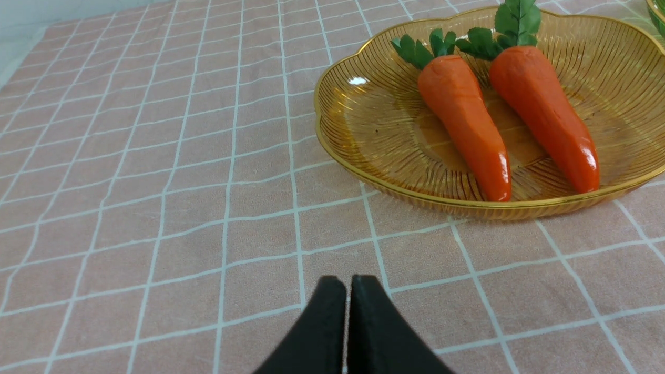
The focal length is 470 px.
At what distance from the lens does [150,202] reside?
1.138 ft

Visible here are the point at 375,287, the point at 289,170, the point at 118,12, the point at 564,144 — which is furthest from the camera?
the point at 118,12

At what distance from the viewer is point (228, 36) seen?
21.63 inches

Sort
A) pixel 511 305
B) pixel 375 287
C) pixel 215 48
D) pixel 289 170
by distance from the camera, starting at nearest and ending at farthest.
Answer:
pixel 375 287 → pixel 511 305 → pixel 289 170 → pixel 215 48

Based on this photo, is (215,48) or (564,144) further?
(215,48)

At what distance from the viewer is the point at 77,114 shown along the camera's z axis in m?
0.46

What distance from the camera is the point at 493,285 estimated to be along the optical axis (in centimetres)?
25.1

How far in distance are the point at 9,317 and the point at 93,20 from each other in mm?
499

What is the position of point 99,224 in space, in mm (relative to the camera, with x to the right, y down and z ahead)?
(-164, 27, 337)

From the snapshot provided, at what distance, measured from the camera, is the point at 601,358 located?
216mm

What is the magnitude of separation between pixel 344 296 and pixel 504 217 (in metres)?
0.19

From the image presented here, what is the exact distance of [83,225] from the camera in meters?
0.34

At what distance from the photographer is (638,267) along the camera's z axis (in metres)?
0.25

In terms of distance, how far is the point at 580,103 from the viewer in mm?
346

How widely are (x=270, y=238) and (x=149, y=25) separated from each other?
0.44 m

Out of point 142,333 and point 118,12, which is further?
point 118,12

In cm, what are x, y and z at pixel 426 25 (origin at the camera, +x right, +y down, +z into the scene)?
(7.9, -13.6, 40.3)

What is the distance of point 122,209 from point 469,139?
248mm

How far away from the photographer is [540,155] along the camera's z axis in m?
0.31

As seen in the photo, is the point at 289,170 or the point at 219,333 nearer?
the point at 219,333

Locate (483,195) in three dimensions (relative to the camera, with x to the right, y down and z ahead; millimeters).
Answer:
(94, 5, 295)

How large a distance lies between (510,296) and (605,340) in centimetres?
4.5

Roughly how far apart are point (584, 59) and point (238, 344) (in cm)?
32.1
